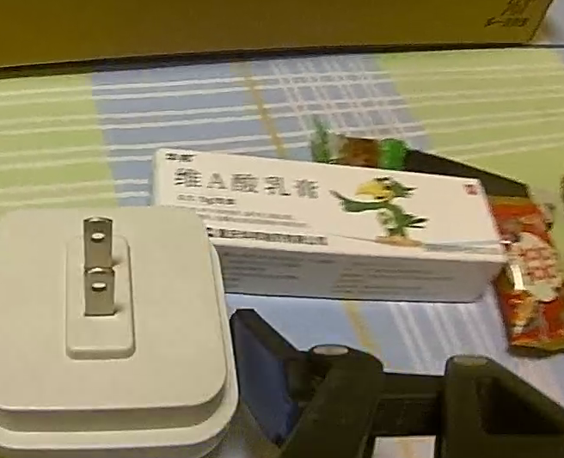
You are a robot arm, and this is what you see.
Depth reading at the point at (193,173)?
20.5 cm

Depth reading at the point at (479,353)?
22.7 cm

Depth reading at the point at (328,167)?
22.3 cm

Depth reading at the point at (396,97)?
30.2 cm

Depth reading at the point at (349,63)?
30.7 cm

Depth reading at the point at (289,167)?
21.8 cm

Depth reading at the point at (62,326)?
13.1 cm

What is the Euclidean distance between the point at (62,326) and the point at (396,97)?
21.5 cm

